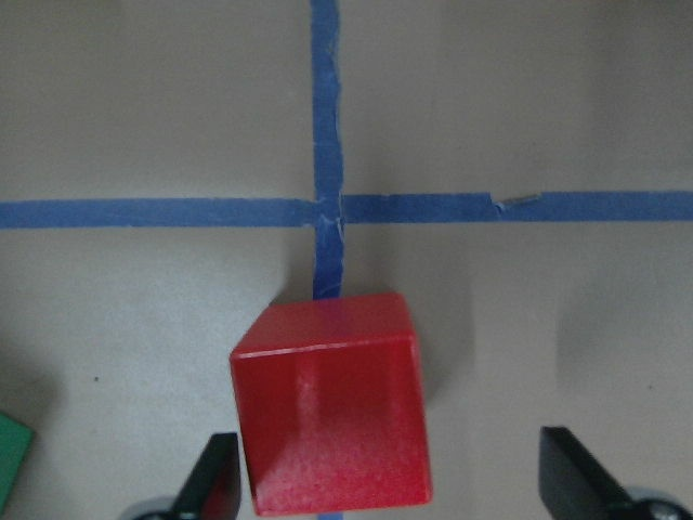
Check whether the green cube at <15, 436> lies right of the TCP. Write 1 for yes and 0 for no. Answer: 0
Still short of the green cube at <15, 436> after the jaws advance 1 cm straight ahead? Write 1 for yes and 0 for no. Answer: 1
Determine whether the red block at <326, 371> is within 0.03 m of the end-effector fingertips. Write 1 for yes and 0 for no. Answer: 0
